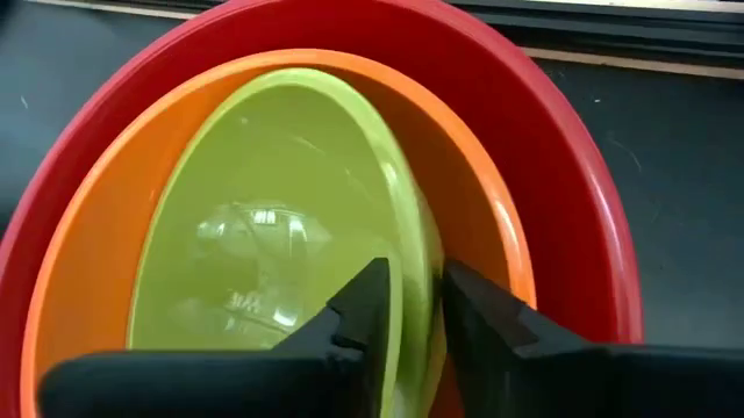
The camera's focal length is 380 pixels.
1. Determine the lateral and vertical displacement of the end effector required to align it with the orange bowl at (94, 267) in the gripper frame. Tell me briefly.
It's 15 cm left and 3 cm down.
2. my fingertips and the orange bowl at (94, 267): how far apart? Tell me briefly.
16 cm.
